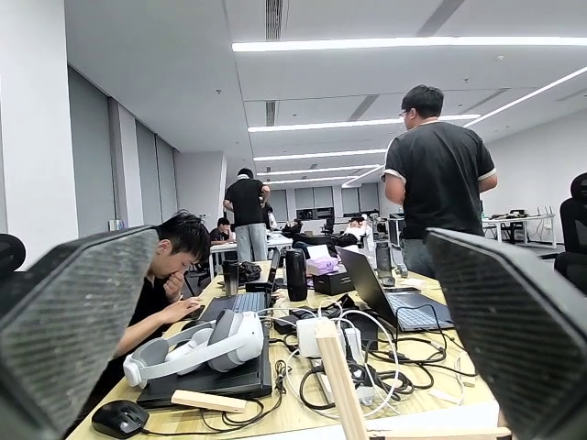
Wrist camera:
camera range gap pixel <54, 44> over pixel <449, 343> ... 0.61 metres
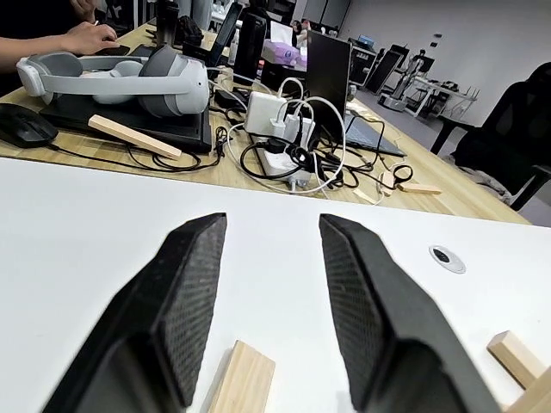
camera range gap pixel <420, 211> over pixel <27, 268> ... 0.32 metres
